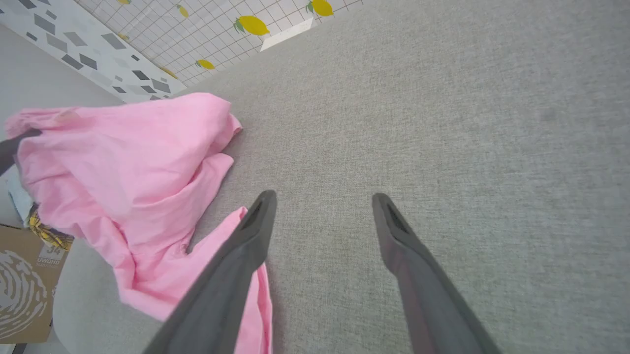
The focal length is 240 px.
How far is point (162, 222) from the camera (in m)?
0.218
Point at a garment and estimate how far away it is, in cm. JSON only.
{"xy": [123, 165], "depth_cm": 21.3}
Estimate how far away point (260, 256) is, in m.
0.083
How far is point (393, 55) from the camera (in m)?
0.213
